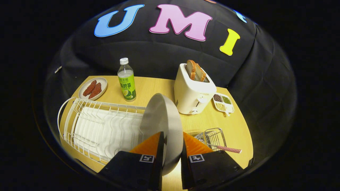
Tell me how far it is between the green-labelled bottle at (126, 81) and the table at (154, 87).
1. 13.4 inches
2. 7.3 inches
2.
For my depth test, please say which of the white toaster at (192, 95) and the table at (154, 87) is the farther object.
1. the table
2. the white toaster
1.
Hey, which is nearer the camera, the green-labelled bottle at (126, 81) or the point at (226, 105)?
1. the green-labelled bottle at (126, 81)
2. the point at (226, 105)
1.
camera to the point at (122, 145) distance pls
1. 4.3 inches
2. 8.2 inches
2.
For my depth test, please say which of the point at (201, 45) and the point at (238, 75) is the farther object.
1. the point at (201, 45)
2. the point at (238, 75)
2.
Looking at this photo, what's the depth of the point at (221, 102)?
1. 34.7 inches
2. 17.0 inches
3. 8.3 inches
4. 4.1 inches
2.
